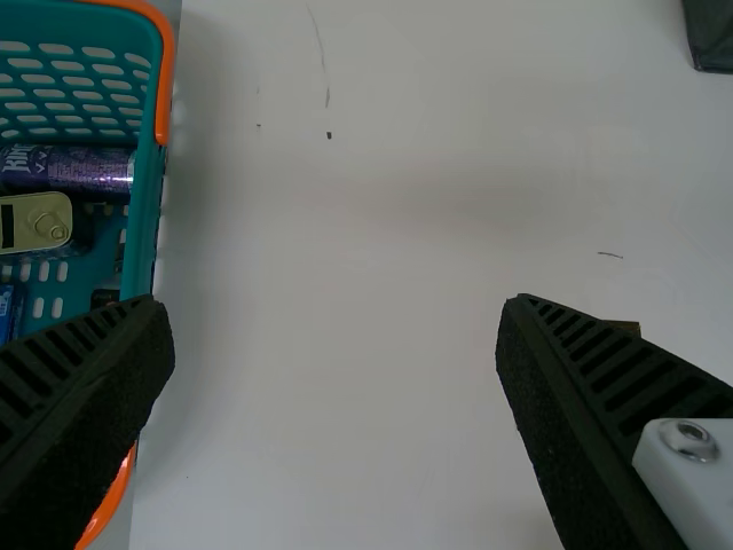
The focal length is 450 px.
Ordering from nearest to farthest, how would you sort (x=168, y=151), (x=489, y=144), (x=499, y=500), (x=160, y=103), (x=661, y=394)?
(x=661, y=394) < (x=160, y=103) < (x=499, y=500) < (x=168, y=151) < (x=489, y=144)

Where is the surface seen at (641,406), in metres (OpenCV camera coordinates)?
(0.045, 0.023, 0.073)

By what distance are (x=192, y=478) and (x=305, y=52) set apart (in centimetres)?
35.1

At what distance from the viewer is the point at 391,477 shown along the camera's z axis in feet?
1.04

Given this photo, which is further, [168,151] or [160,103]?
[168,151]

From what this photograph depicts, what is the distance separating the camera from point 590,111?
41.1 cm

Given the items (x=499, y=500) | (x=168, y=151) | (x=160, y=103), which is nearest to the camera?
(x=160, y=103)

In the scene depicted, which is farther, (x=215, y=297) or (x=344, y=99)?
(x=344, y=99)

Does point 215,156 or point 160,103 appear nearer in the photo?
point 160,103

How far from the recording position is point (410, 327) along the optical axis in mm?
345

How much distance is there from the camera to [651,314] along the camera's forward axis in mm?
372

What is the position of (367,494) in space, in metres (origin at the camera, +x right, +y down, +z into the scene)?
(0.000, 0.160, 0.313)

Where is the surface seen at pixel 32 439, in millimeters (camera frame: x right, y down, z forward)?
(-51, 26, 67)

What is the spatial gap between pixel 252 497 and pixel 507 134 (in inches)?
13.97

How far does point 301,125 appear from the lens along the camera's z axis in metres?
0.37

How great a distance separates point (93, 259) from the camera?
462 millimetres

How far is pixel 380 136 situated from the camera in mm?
380

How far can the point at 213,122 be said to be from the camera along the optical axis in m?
0.37

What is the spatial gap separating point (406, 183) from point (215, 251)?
0.531 ft

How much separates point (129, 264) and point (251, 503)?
179 mm

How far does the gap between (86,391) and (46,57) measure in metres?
0.42

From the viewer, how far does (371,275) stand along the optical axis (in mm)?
351
